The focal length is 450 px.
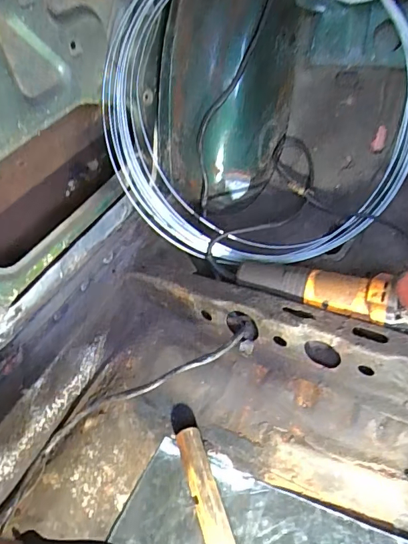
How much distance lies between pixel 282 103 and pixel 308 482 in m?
0.579

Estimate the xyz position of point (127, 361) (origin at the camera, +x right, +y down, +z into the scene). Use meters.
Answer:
(-0.109, 0.129, 0.666)

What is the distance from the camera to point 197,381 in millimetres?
635

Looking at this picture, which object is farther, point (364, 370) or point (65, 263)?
point (65, 263)

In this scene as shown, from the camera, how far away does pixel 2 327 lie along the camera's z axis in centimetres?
54.8

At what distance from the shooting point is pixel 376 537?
0.486 m

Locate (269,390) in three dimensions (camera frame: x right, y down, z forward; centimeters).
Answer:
(8.6, 15.5, 60.0)

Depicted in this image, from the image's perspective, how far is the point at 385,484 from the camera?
0.511 m

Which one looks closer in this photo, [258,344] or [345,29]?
[258,344]

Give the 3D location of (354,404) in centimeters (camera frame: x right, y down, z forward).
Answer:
(18.5, 16.2, 55.7)

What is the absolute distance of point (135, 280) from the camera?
668 millimetres

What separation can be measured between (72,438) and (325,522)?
0.321 meters

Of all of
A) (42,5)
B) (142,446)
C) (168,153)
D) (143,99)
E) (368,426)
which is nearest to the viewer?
(42,5)

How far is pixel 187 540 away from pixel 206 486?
61 millimetres

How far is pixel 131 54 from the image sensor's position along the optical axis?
0.625 metres

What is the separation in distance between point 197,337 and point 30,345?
22.0cm

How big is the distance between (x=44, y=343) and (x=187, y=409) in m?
0.208

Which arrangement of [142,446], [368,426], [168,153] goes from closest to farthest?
[368,426] < [142,446] < [168,153]

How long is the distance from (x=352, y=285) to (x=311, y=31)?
0.462 meters

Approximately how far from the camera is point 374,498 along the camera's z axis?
0.514m

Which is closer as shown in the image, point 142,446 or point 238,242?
point 142,446

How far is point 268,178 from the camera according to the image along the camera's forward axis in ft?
2.565

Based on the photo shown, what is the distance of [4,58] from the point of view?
477mm
